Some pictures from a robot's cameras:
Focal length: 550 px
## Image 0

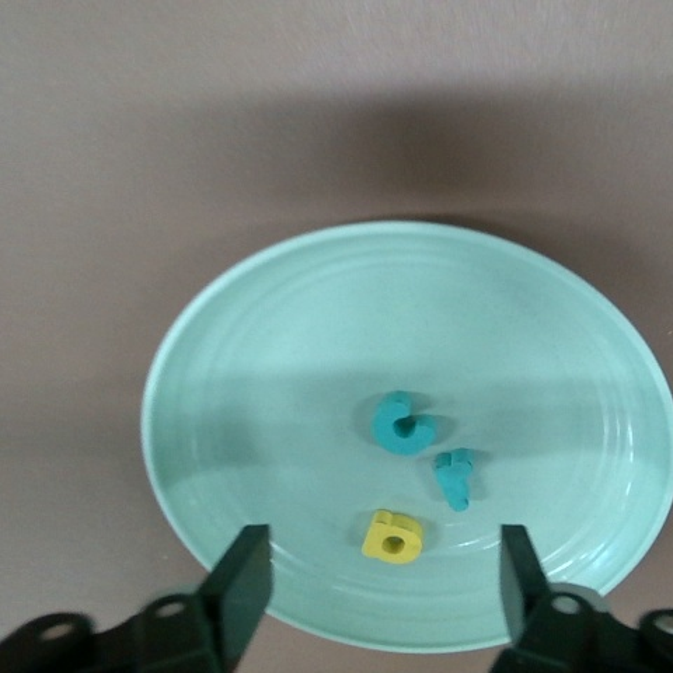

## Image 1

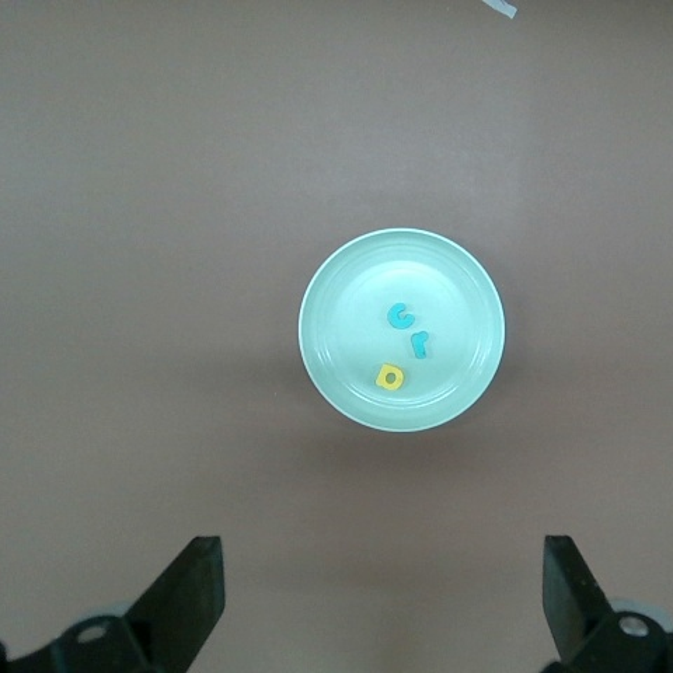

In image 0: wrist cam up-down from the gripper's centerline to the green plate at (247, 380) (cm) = 4.4 up
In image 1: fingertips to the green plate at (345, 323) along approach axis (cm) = 37.8
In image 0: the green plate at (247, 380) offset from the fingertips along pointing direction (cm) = 4.7
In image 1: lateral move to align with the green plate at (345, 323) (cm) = 6.3 left
